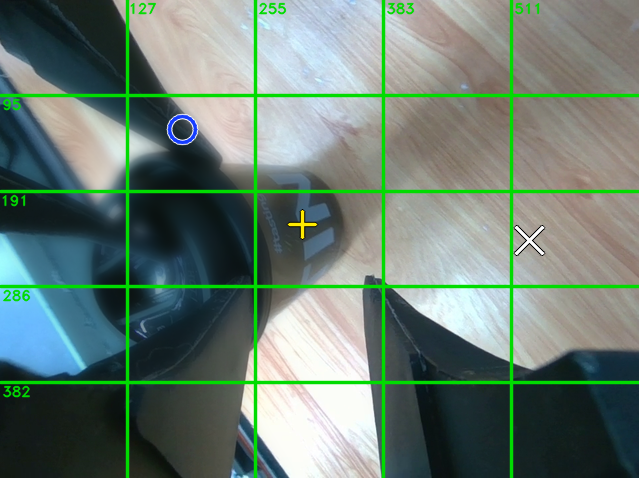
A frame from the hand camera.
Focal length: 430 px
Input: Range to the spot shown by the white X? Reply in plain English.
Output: Depth: 0.187 m.
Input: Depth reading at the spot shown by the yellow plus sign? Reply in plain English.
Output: 0.183 m or so.
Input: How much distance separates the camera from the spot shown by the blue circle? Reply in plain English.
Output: The depth is 0.138 m.
